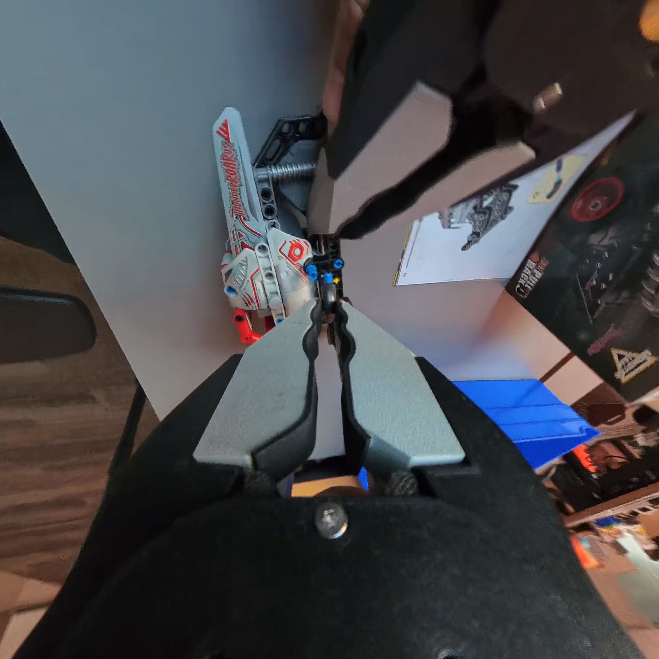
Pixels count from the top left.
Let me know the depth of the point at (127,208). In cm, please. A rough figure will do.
18 cm
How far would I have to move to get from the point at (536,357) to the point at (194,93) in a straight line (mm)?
495 mm
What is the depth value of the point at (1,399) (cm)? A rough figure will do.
116 cm
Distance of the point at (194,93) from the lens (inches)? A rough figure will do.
6 in
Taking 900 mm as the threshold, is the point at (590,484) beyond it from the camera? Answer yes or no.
yes
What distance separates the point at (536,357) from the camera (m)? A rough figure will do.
0.41 m
